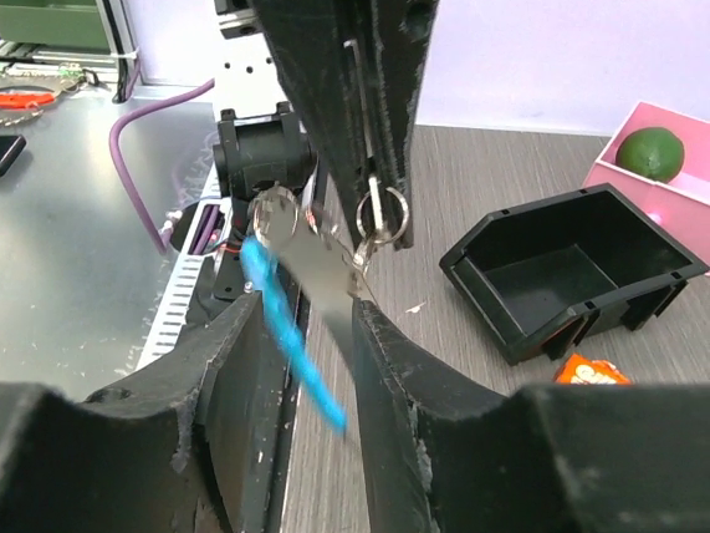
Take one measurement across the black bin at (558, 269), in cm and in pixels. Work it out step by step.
True span ≈ 13.0 cm
Edges: (529, 203), (615, 326)
Apparent span = sqrt((615 - 529)^2 + (326 - 203)^2) = 150 px
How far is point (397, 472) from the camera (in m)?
0.068
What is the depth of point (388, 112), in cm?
13.7
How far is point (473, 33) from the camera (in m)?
0.641
